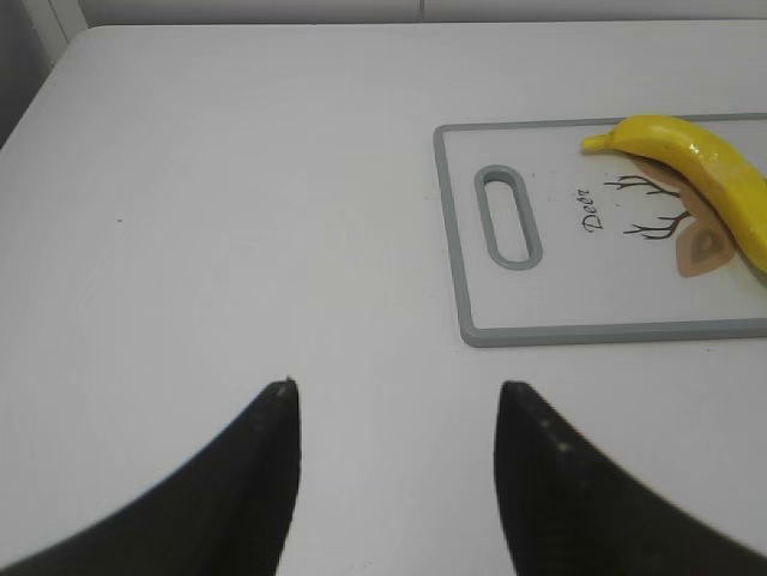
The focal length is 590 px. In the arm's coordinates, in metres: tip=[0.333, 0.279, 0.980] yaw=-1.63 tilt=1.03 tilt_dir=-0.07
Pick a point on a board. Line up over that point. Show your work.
Board: at (563, 334)
Going straight down, the gripper lands: below the picture
Error right in the picture ≈ 0.117 m
Error up in the picture ≈ 0.159 m
Picture right, in the arm's axes = (cos(yaw), sin(yaw)) = (cos(-1.63), sin(-1.63)) = (-0.059, -0.998)
Picture up, in the arm's axes = (-sin(yaw), cos(yaw)) = (0.998, -0.059)
Move = error right × picture right + error up × picture up = 0.117 × (-0.059, -0.998) + 0.159 × (0.998, -0.059) = (0.152, -0.126) m
New position = tip + move = (0.333, 0.279) + (0.152, -0.126) = (0.485, 0.153) m
Length of the move = √(0.152² + (-0.126)²) = 0.197 m
Lined up before moving (within 0.02 m)? 0.197 ≥ 0.02, so no
